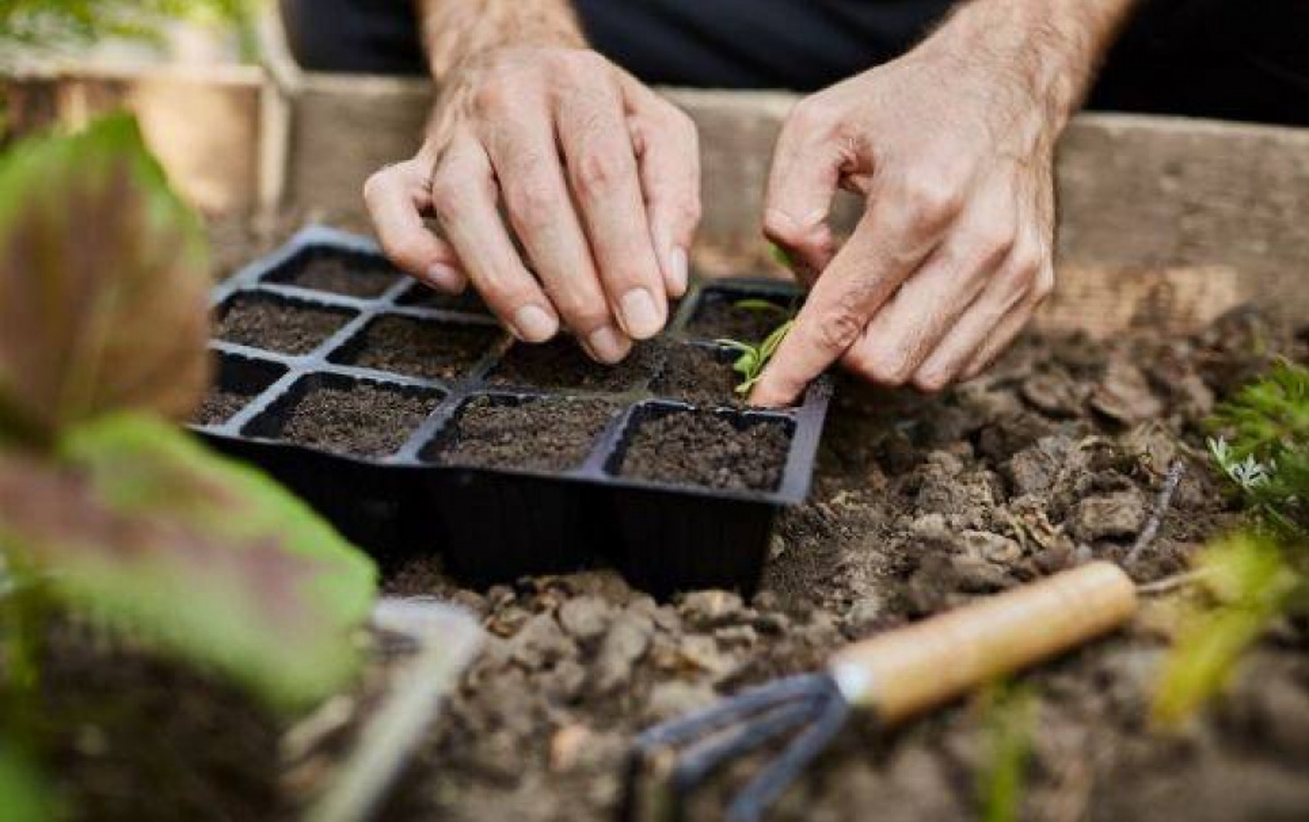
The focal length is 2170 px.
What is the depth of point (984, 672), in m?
0.641
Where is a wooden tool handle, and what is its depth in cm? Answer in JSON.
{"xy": [981, 640], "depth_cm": 64.1}
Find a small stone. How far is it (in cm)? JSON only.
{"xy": [1107, 517], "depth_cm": 77.8}
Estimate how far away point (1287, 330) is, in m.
0.979
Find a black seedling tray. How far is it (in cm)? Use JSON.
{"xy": [497, 498], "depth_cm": 74.0}
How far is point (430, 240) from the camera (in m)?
0.805
